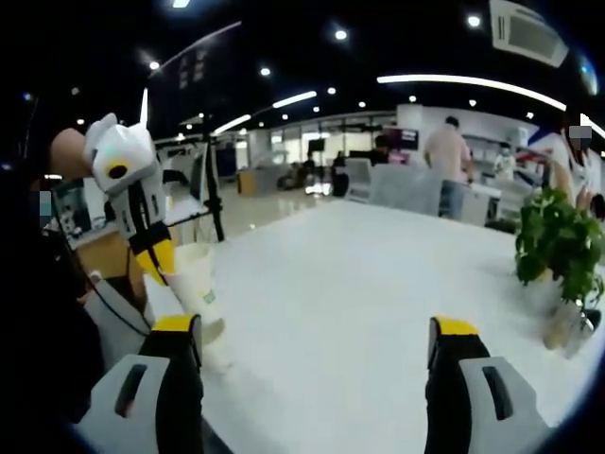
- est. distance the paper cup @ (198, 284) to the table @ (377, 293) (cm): 39
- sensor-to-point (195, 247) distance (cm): 20
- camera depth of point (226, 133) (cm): 491
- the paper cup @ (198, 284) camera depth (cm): 18
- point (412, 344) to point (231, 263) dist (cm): 55
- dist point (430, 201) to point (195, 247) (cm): 113
